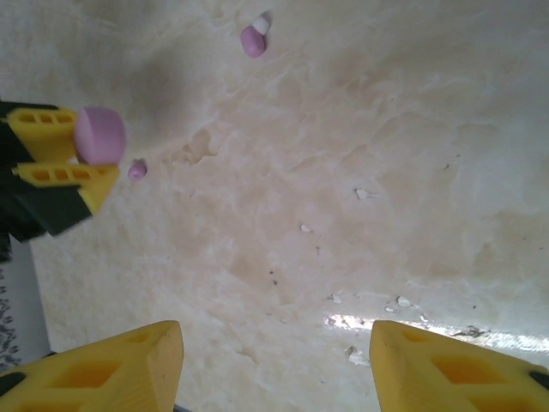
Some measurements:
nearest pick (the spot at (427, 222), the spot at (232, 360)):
the spot at (427, 222)
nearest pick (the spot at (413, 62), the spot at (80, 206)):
the spot at (413, 62)
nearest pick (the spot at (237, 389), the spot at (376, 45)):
the spot at (376, 45)
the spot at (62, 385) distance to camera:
6.4cm
